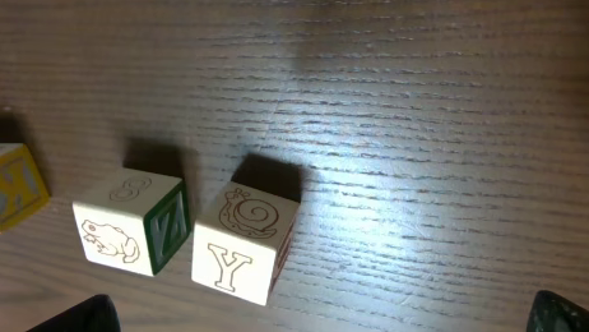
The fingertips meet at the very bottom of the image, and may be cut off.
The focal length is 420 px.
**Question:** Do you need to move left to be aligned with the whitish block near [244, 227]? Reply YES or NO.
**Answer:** YES

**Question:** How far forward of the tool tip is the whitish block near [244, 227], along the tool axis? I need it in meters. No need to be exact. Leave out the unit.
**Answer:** 0.05

